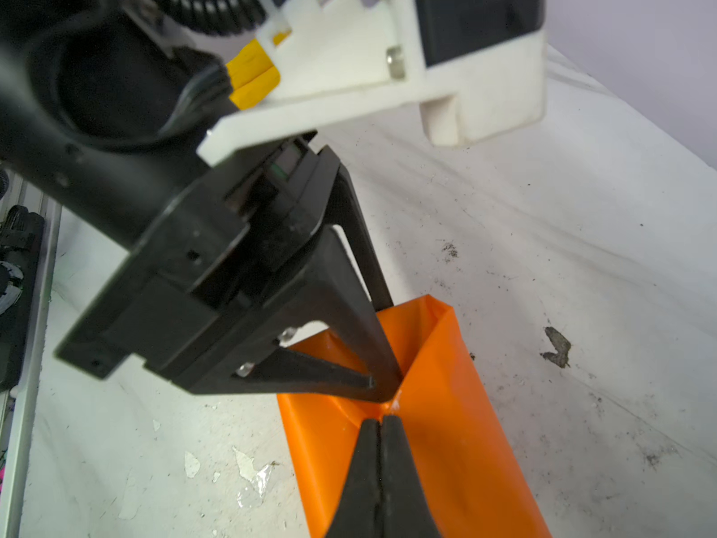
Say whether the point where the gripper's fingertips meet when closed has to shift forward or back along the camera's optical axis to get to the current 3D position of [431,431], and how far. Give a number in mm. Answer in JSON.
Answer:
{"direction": "forward", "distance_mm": 20}

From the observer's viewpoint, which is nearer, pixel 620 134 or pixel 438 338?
pixel 438 338

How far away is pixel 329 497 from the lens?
0.381 ft

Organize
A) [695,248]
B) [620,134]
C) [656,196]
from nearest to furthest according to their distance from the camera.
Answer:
[695,248] < [656,196] < [620,134]

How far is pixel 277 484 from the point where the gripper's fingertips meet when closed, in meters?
0.183

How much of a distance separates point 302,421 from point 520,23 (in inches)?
5.54

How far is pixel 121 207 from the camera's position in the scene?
0.080 metres

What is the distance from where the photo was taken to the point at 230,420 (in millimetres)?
258

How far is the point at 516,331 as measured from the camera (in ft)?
0.850

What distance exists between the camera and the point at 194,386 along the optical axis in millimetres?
96

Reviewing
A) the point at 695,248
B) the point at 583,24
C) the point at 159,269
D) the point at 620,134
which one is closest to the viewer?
the point at 159,269

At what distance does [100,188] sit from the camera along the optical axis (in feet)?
0.255

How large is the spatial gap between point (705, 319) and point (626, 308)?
62 millimetres

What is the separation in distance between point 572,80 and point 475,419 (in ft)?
1.567

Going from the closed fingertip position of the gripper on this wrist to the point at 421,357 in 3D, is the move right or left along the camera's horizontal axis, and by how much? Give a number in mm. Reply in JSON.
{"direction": "right", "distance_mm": 22}

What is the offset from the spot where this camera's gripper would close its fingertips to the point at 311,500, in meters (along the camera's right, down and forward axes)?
(-0.022, 0.035, 0.023)

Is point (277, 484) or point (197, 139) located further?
point (277, 484)

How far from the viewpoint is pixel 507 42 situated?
68mm

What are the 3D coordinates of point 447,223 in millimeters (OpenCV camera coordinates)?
(96, -46, 316)

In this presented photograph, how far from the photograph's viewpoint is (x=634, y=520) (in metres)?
0.196

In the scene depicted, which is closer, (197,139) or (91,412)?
(197,139)

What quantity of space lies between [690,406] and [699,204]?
0.202 metres

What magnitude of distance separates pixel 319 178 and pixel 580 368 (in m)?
0.260

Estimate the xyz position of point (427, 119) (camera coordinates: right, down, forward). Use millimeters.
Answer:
(20, -40, 84)

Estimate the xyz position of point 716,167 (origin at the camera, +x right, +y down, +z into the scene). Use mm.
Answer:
(401, -106, 309)

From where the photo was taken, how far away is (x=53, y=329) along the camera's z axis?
318 mm

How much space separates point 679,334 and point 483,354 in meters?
0.166
